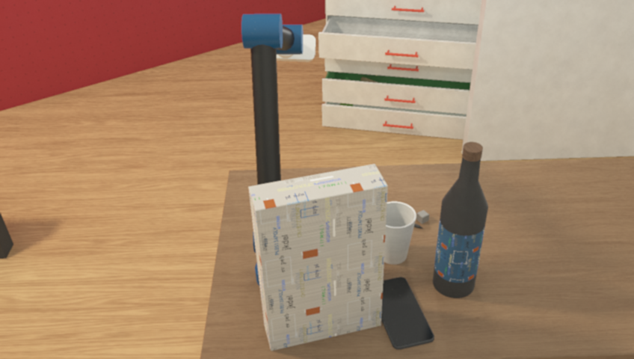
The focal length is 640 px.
Please estimate how far the box at (x=320, y=253) lies from the bottle at (x=461, y=229). Answer in meters.
~0.249 m
Range to the cup at (x=398, y=235), in meters?
~1.168 m
I need to know if the bottle at (x=461, y=229) is closer than 2 m to the camera. Return a boolean.
true
Point (x=562, y=158) is further than the phone at (x=404, y=315) by how much, in meters?
~1.567 m
So how far is point (x=268, y=81) from the phone at (x=404, y=315), in meters?
~0.461 m
From the camera's point of view, is the box at (x=320, y=253) or point (x=1, y=350) farther away?
point (x=1, y=350)
Who's closer to the camera, point (x=514, y=224) or point (x=268, y=81)?
point (x=268, y=81)
What distance separates point (x=451, y=195) from the camera, in meters?
~1.051 m
